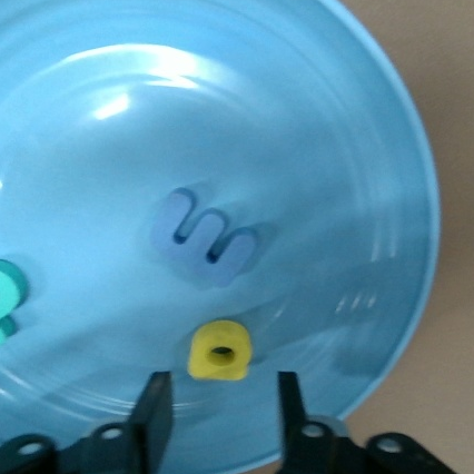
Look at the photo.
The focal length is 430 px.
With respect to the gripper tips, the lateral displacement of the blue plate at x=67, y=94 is 4.9 centimetres to the left.
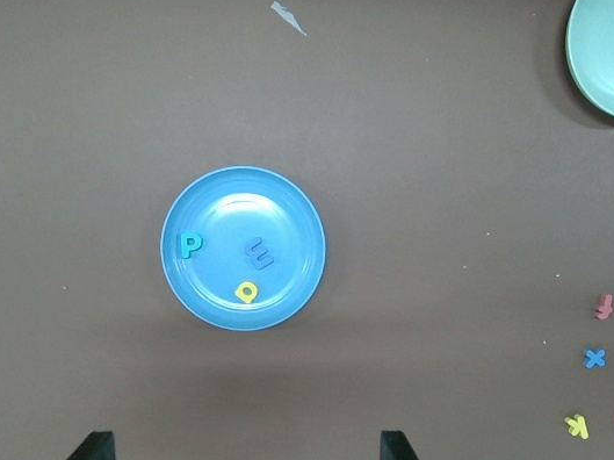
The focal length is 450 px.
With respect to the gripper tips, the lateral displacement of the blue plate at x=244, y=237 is 3.1 centimetres to the left.
